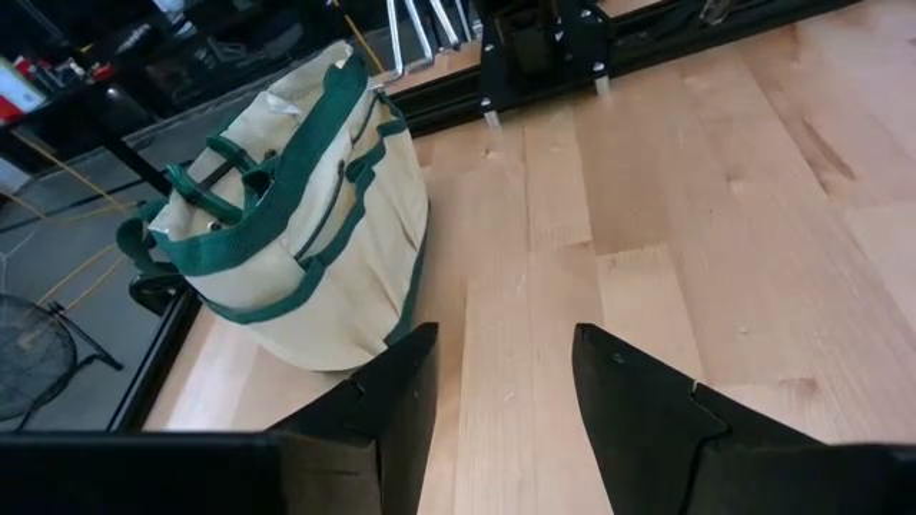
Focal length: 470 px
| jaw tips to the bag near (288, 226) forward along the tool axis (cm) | 13.8 |
